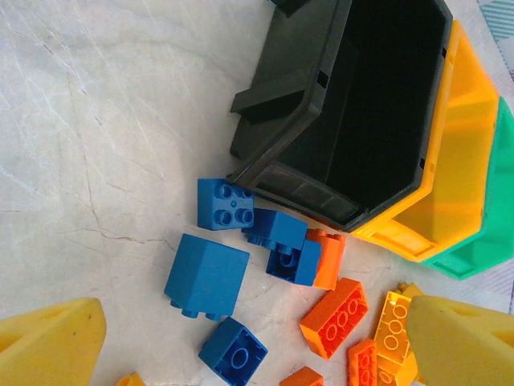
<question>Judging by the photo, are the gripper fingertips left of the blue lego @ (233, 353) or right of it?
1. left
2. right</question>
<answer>2</answer>
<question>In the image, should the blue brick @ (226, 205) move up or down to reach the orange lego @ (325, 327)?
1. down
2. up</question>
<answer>1</answer>
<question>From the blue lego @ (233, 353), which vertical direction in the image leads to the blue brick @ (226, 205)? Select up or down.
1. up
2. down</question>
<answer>1</answer>
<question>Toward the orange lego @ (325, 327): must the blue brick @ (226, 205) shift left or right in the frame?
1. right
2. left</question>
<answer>1</answer>
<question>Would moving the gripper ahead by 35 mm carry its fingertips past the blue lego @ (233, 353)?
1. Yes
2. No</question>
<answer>2</answer>
